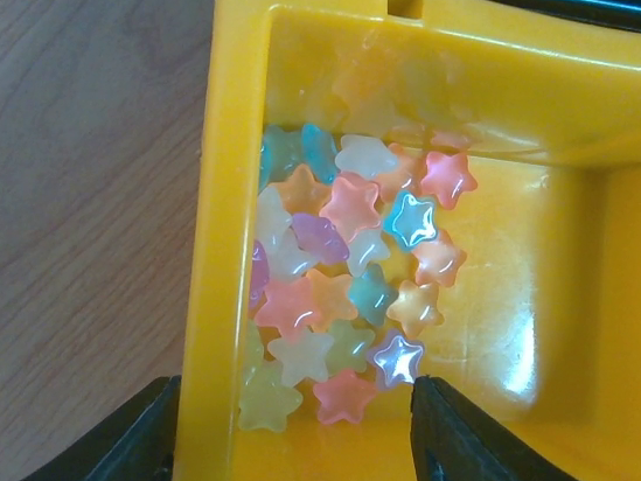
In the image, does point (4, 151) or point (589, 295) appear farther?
point (589, 295)

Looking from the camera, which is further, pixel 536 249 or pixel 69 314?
pixel 536 249

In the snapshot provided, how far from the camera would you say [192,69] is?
0.15 meters

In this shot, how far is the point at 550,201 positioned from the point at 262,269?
117 millimetres

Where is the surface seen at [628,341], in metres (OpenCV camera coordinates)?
(0.114, 0.037, 0.173)

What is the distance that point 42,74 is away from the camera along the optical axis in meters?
0.14

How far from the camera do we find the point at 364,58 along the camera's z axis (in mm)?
100

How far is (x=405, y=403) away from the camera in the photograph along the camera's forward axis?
0.550ft

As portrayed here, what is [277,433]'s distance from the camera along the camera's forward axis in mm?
147

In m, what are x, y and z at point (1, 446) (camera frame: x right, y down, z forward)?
(-0.102, 0.066, 0.139)

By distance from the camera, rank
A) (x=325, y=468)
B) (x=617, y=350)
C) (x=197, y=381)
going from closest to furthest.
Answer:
(x=197, y=381) < (x=325, y=468) < (x=617, y=350)

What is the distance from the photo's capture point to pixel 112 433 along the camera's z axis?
0.217ft

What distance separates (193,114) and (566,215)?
0.485 feet

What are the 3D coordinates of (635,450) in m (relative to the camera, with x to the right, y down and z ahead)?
(0.108, 0.072, 0.160)

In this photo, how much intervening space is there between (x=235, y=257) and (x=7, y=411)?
11.5cm

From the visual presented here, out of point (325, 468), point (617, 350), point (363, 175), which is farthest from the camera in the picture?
point (617, 350)

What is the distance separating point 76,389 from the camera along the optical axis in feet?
0.47

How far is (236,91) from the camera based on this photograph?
0.08 m

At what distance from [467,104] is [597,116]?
0.04 m

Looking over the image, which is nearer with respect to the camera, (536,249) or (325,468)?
(325,468)

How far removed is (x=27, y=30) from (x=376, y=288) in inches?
5.66

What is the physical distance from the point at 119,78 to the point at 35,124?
31 millimetres

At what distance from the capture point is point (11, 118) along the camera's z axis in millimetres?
141
